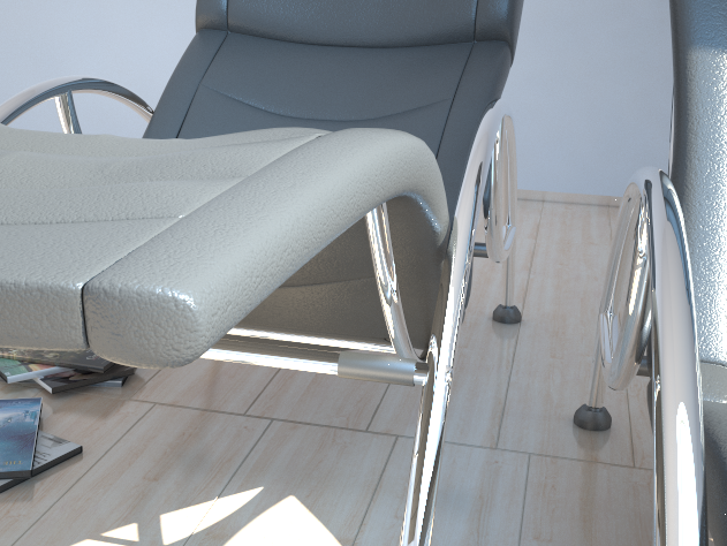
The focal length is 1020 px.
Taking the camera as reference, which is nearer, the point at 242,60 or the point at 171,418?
the point at 171,418

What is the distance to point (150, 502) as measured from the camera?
1699mm

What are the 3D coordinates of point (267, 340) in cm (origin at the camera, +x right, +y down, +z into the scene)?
(-15, 11, 162)

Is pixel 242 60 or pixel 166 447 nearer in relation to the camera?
pixel 166 447

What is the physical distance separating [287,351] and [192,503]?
615 millimetres

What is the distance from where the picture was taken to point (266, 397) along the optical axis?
84.0 inches

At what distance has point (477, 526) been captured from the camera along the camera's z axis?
5.51 feet

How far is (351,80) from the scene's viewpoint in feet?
7.05

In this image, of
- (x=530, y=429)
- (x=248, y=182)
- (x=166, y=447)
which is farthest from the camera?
(x=530, y=429)

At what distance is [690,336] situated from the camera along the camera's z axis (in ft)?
2.53

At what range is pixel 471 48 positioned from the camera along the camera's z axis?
229cm

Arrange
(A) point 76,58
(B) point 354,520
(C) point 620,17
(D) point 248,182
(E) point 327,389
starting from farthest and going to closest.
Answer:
1. (A) point 76,58
2. (C) point 620,17
3. (E) point 327,389
4. (B) point 354,520
5. (D) point 248,182

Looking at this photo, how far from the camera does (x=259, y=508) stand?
1699mm

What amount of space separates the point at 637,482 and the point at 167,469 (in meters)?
0.83

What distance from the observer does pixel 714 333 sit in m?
1.26

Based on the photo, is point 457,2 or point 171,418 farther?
point 457,2

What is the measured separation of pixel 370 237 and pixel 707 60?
0.63 meters

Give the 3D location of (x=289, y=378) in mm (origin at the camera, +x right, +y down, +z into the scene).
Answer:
(-162, 230, 2240)

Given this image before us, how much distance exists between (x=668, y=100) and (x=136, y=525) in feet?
9.68

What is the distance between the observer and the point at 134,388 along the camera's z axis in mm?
2147

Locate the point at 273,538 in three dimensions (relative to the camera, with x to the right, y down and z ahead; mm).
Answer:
(-142, 416, 1613)

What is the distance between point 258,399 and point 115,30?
105 inches

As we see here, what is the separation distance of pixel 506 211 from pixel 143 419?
3.05ft
